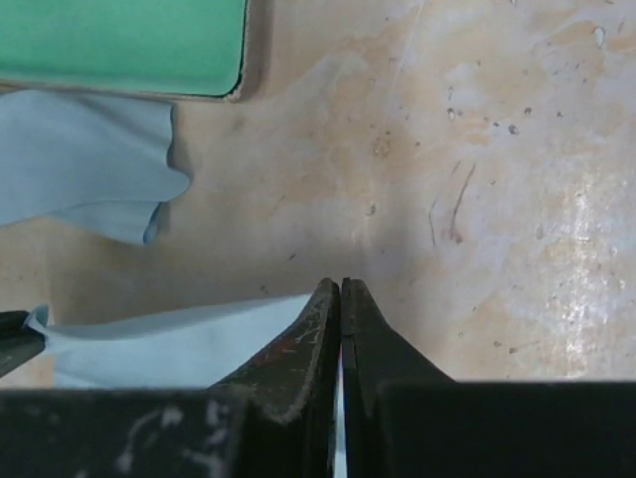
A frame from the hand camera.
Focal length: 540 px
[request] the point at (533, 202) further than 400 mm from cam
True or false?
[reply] False
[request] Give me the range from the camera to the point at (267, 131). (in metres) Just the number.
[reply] 0.19
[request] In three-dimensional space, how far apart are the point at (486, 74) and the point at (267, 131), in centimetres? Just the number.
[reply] 8
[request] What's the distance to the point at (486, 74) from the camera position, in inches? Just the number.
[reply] 7
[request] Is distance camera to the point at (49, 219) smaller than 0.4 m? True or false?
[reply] True
